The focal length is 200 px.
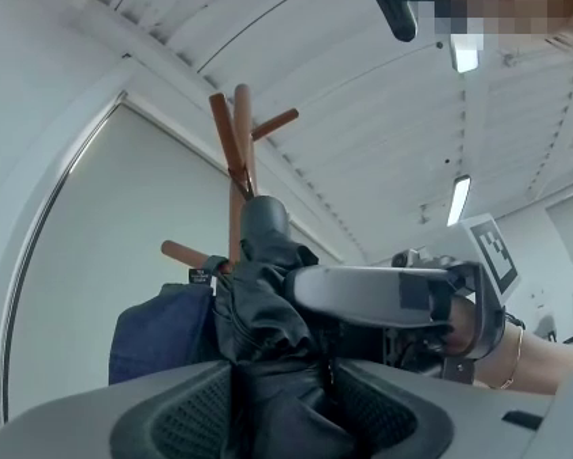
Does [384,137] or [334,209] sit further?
[334,209]

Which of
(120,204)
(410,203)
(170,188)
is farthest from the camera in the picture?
(410,203)

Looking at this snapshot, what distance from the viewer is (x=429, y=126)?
190.7 centimetres

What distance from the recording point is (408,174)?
2496mm

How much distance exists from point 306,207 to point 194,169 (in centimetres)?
141.5

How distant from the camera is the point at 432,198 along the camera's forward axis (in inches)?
116.53

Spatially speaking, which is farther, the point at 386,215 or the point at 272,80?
the point at 386,215

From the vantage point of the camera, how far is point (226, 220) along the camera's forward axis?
1454 mm

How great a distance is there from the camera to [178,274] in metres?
0.959

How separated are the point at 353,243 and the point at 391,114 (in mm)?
2516

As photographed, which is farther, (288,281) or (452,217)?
(452,217)

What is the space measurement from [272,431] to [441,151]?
120.04 inches

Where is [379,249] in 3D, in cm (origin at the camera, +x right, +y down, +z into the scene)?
(208.1, 40.2, 436.1)

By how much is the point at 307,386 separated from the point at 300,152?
2.226 metres

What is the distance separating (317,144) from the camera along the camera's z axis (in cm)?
205.0

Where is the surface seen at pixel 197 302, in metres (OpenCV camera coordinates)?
(-0.063, 0.050, 0.132)

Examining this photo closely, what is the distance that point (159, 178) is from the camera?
109.6 centimetres

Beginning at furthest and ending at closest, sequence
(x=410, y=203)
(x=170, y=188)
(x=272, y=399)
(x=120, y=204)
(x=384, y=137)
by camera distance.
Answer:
(x=410, y=203)
(x=384, y=137)
(x=170, y=188)
(x=120, y=204)
(x=272, y=399)

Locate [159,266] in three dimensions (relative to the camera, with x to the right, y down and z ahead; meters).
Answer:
(-0.616, 0.166, 0.891)

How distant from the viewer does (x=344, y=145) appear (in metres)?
2.092

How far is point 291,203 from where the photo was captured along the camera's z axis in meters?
2.276

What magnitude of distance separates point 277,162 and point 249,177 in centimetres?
185.9

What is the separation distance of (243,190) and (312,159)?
2.136 metres
